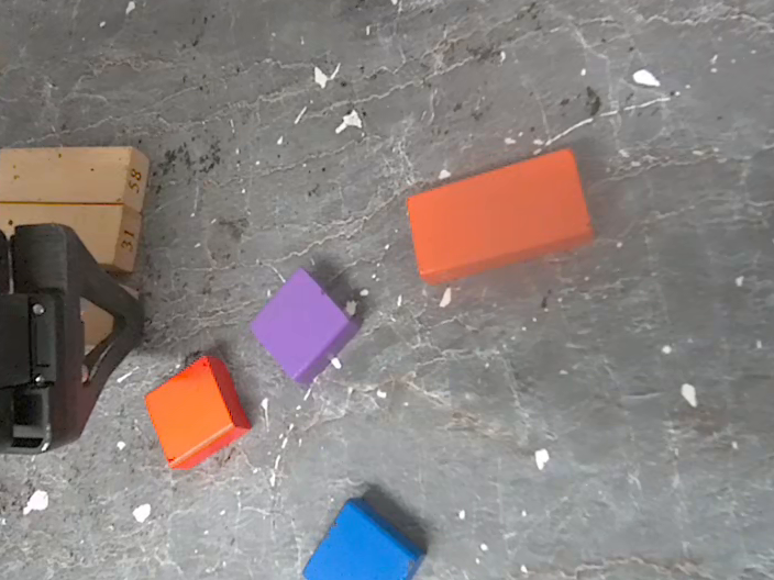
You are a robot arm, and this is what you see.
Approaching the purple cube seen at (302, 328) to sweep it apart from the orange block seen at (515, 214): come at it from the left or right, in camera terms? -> right
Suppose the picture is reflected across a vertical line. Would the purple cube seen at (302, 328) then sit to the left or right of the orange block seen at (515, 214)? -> right
